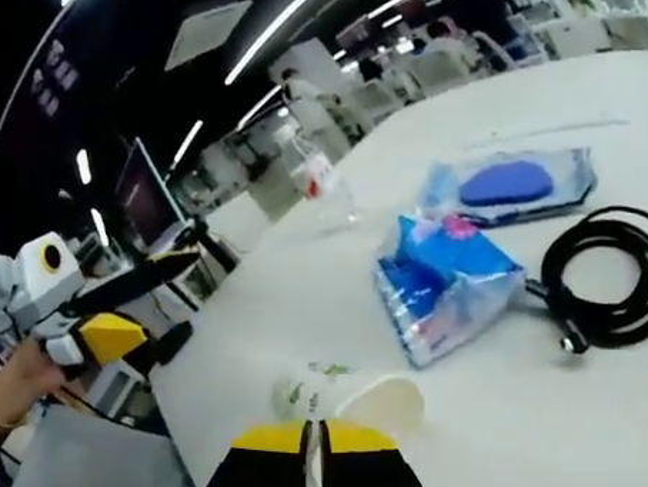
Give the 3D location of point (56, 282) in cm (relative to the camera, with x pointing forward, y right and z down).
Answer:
(18.0, -22.6, 2.3)

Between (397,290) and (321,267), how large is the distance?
156 millimetres

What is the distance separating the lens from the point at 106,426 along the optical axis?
0.727 feet

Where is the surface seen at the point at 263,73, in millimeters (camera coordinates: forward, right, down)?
(4982, -1075, -3253)

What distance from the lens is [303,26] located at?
4.702m

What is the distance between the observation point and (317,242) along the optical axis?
1.582 ft

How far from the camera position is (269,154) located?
5.440 m

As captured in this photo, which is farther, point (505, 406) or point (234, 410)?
point (234, 410)

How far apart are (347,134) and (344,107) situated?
0.360 meters

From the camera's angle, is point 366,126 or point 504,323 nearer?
point 504,323

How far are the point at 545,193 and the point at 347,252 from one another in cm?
25.3

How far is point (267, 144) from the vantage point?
17.719 ft

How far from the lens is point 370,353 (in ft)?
0.745

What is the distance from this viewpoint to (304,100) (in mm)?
3317

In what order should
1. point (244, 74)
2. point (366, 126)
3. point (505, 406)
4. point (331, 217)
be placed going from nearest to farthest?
point (505, 406) < point (331, 217) < point (366, 126) < point (244, 74)

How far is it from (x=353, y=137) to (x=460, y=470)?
12.783ft

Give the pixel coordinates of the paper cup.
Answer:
(350, 403)

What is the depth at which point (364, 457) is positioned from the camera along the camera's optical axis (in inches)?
2.73
